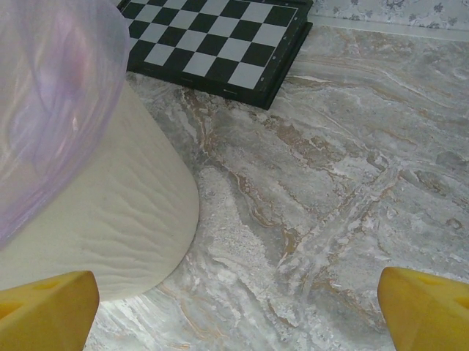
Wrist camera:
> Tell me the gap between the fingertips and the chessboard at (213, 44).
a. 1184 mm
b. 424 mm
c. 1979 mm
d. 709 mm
b
